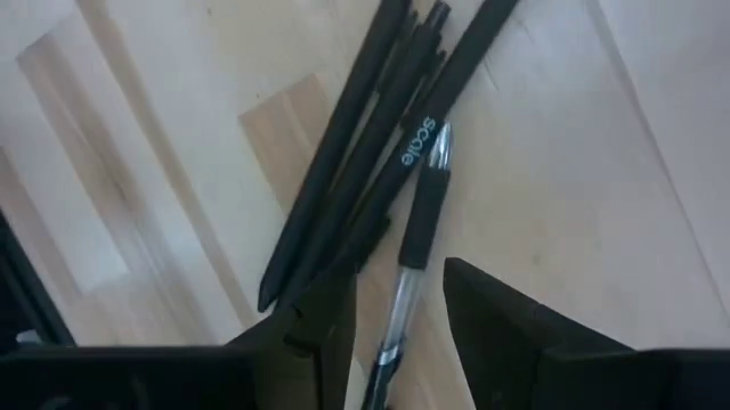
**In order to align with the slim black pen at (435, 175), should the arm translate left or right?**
right

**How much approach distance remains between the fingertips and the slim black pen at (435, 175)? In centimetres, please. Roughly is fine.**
about 3 cm

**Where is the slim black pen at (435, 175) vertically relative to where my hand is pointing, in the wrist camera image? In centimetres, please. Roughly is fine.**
up 2 cm

